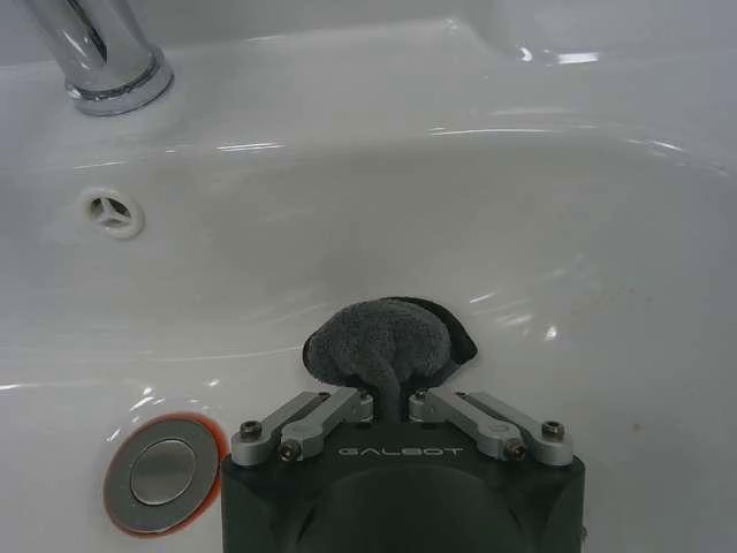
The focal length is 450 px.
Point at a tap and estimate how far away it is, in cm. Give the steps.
Location: (116, 72)
Edge pixels: (59, 64), (137, 25)
Size in the image = sqrt((137 - 59)^2 + (64 - 25)^2) = 87 px
Real size ≈ 4.0 cm
Distance = focal length * real size / size in the image = 450 * 4.0 / 87 = 20.7 cm
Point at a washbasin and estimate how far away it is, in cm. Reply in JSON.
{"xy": [288, 192], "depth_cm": 20.2}
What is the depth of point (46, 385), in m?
0.240
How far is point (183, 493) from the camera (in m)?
0.208
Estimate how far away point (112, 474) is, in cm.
22.0
